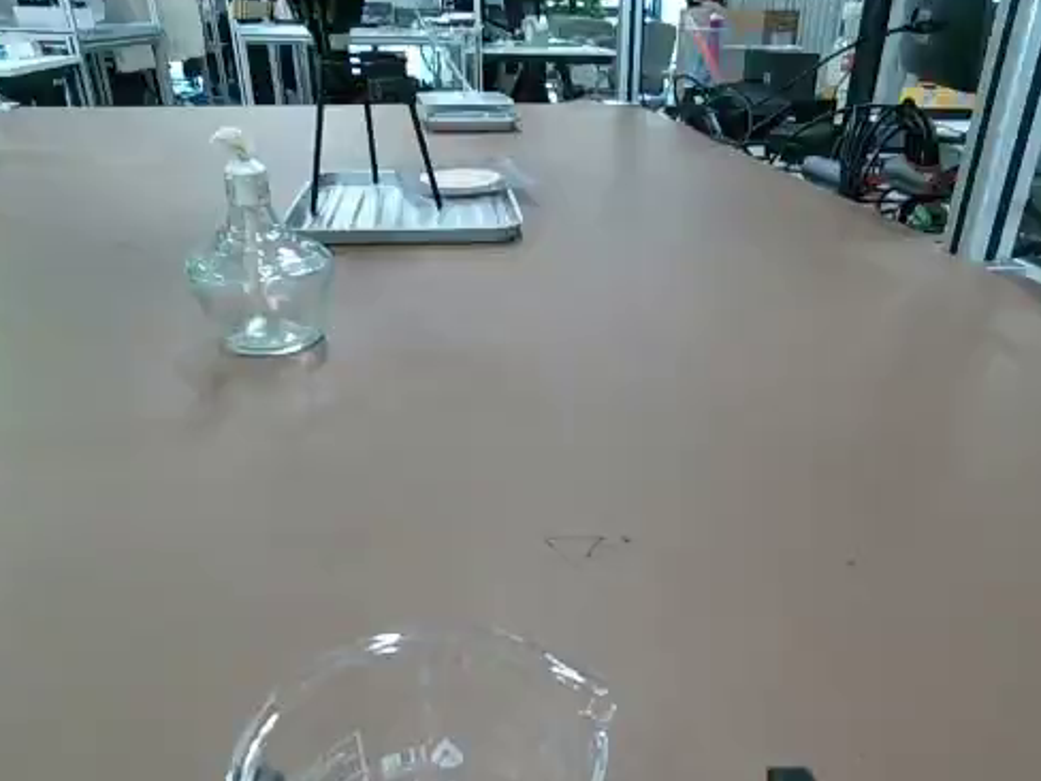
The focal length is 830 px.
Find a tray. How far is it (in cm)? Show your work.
Location: (410, 222)
Edge pixels: (291, 208), (517, 208)
Apparent span = 517 − 291 = 226 px
Real span ≈ 20.5 cm
Distance from the camera = focal length × real span ÷ apparent span = 830 × 20.5 ÷ 226 = 75.3 cm
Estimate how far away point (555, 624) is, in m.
0.268
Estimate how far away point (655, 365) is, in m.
0.457
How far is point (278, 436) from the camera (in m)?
0.376
